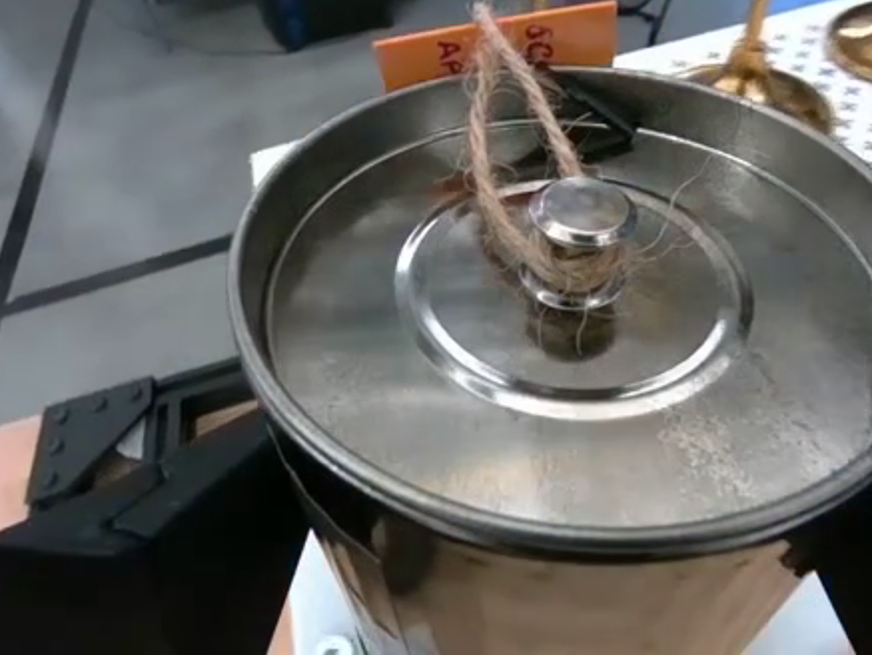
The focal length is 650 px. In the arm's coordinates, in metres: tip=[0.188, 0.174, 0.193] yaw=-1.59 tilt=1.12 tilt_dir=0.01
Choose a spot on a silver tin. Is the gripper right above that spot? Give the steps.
Silver tin: at (585, 344)
Spot straight below the gripper: (546, 415)
Gap right in the image ~ 0.005 m
Gap up in the image ~ -0.004 m
Image right, in the arm's axes = (cos(yaw), sin(yaw)) = (cos(-1.59), sin(-1.59)) = (-0.019, -1.000)
Image up, in the arm's axes = (-sin(yaw), cos(yaw)) = (1.000, -0.019)
Move = gap right * image right + gap up * image up = 0.005 * (-0.019, -1.000) + (-0.004) * (1.000, -0.019) = (-0.004, -0.005) m
New position = tip + move = (0.188, 0.174) + (-0.004, -0.005) = (0.184, 0.169) m
Length of the move = sqrt((-0.004)**2 + (-0.005)**2) = 0.006 m
Lined up (within 0.02 m)? 0.006 < 0.02, so yes
